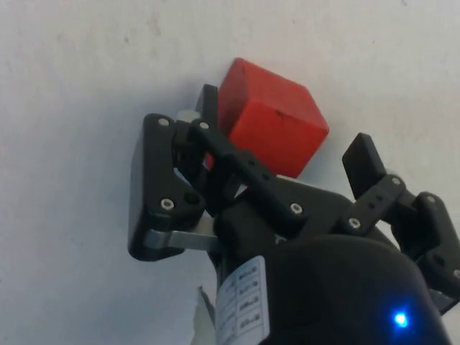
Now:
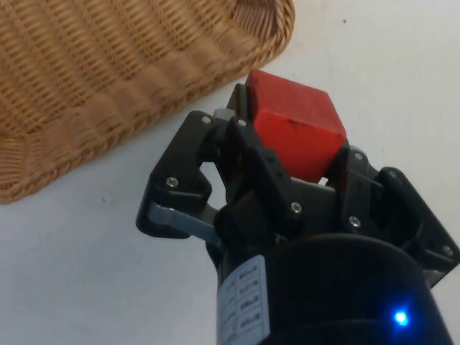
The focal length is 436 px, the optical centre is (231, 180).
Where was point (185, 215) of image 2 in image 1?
moved
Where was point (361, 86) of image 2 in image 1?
out of view
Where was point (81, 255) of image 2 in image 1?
out of view
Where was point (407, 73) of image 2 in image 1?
out of view
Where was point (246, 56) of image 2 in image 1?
out of view
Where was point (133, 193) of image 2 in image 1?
out of view
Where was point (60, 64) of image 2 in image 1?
out of view
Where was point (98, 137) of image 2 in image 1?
out of view
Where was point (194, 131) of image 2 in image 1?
moved
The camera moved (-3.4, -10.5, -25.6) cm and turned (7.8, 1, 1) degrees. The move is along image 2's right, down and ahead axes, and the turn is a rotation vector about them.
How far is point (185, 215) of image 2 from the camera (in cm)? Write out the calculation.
Same point in image 1: it moved, so can't triangulate
Depth ≈ 14.8 cm
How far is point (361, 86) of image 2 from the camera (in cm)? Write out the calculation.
Same point in image 1: out of view, so can't triangulate
Depth ≈ 42.7 cm
